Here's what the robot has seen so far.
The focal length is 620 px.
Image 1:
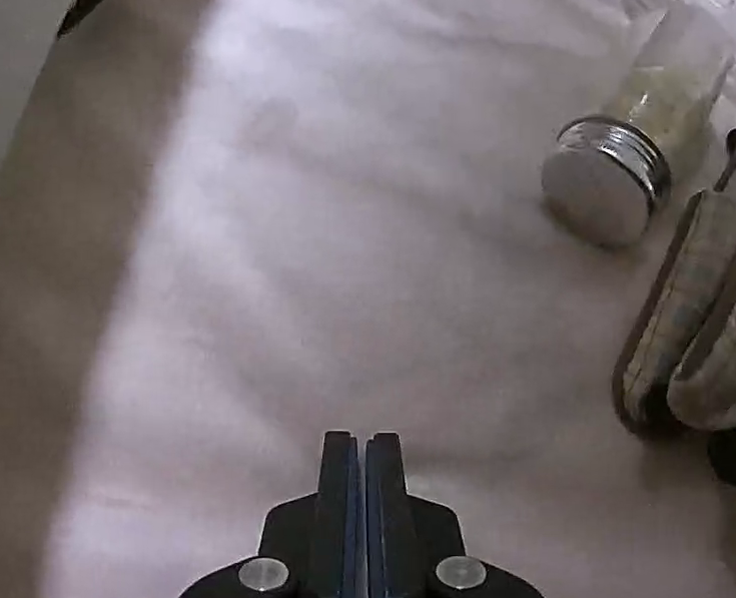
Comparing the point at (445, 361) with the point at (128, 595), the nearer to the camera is the point at (128, 595).
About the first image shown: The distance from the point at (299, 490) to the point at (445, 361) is 3.9cm.
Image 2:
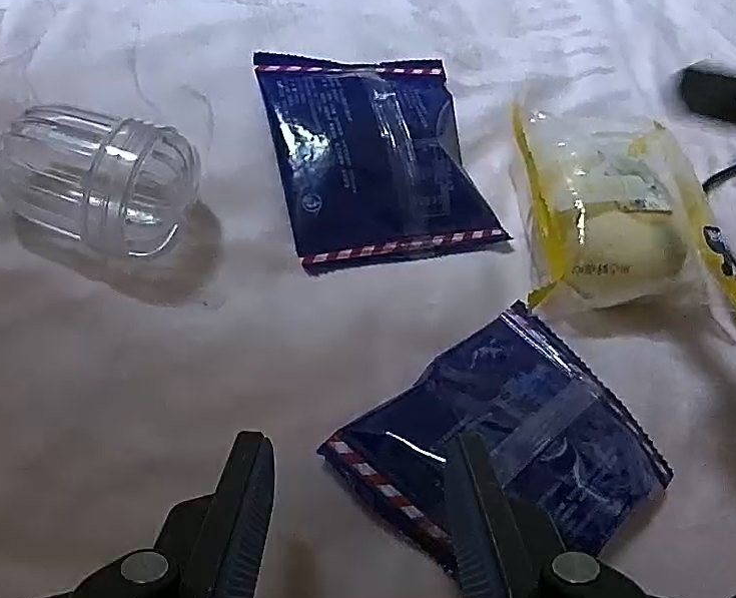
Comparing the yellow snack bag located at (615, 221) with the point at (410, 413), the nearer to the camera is the point at (410, 413).
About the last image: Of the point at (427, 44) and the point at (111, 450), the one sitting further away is the point at (427, 44).
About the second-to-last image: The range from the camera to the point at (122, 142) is 13.5cm.
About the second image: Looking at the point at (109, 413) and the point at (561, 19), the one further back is the point at (561, 19).
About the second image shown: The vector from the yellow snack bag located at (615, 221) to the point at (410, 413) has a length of 9.7cm.
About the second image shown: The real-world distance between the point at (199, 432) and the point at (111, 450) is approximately 2.4cm.
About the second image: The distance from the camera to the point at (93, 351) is 15.7cm.
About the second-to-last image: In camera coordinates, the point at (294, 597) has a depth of 7.5cm.
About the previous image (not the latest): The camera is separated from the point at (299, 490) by 10.9cm.
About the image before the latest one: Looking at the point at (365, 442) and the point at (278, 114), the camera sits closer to the point at (365, 442).
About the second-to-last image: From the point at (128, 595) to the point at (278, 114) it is 11.1cm.
